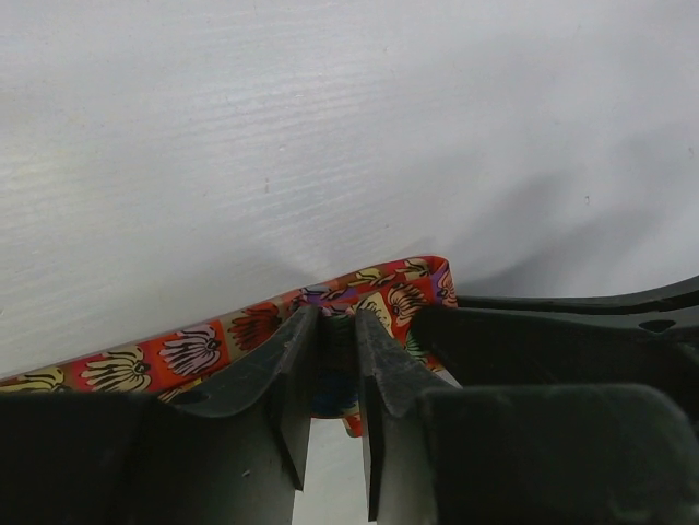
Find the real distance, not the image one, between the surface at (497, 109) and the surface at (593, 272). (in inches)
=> 4.3in
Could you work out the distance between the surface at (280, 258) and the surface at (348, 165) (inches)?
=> 1.7in
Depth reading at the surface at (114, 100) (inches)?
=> 4.9in
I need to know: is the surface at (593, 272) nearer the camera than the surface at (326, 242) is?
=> no
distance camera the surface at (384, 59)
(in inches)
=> 6.2in
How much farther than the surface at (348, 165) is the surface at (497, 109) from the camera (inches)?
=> 1.0in
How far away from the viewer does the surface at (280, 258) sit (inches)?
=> 6.1in
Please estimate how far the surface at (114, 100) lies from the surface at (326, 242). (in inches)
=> 3.2in
